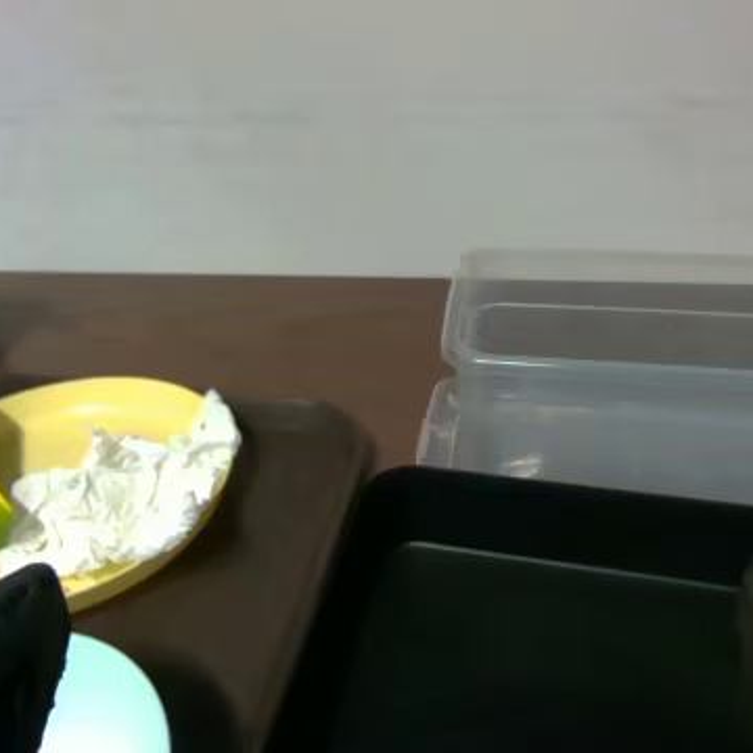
jaws-to-light blue bowl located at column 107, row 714 translation (cm; use signs: + is right and up and forward) ... (-9.6, -13.0, 8.9)
the plate located at column 42, row 419 lateral offset relative to the gripper (cm; use signs: + is right) ... -21.2
the plate located at column 42, row 419 forward offset from the fingertips along the gripper's pointing direction (cm) ... 29.0
